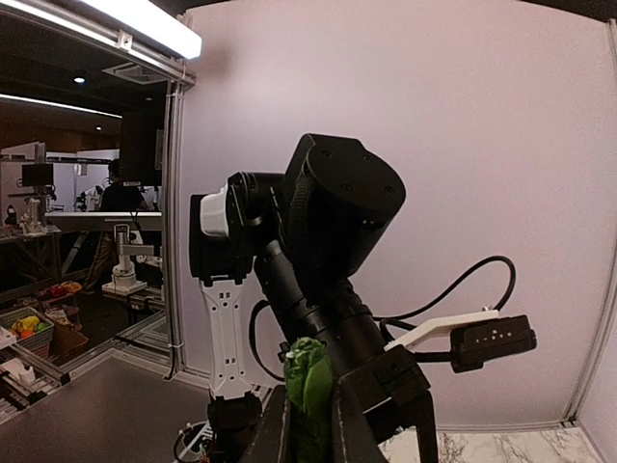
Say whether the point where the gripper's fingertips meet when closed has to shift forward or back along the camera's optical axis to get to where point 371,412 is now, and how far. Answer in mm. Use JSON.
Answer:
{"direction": "forward", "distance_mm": 63}

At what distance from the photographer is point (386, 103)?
0.603m

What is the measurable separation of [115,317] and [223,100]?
274.0 centimetres

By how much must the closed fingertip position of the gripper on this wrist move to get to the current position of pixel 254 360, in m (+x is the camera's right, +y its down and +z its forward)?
(-0.111, 0.258, 0.648)

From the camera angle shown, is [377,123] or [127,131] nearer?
[377,123]

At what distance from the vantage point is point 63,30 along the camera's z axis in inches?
13.32

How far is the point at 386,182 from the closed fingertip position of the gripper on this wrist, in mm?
119

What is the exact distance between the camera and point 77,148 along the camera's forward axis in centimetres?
366.1

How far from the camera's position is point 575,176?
529mm

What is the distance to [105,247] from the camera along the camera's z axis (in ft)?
10.512

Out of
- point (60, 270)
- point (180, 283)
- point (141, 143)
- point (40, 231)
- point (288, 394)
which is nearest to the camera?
point (288, 394)

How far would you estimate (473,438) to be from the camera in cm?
53.5

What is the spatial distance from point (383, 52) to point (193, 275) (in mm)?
545

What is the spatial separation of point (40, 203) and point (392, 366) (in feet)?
11.313

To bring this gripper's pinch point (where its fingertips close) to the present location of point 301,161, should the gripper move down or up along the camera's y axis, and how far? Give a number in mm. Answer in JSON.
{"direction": "up", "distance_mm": 90}

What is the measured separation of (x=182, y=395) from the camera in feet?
2.213

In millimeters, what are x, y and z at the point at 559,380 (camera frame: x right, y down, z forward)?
(614, 358, 564)

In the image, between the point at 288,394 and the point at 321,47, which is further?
the point at 321,47

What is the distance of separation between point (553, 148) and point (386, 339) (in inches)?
24.47

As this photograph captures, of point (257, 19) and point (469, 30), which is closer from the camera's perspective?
point (469, 30)

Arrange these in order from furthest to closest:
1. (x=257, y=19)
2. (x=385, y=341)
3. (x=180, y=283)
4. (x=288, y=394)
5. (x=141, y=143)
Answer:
(x=141, y=143)
(x=180, y=283)
(x=257, y=19)
(x=385, y=341)
(x=288, y=394)

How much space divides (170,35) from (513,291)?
0.834 m

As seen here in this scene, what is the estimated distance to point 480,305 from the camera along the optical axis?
603mm

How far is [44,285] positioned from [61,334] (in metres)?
2.177

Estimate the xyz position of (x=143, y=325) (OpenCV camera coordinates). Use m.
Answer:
(-0.539, 0.329, 1.021)

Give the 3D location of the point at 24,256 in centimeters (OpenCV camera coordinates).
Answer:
(-273.4, 26.6, 249.8)

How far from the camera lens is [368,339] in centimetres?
18.5
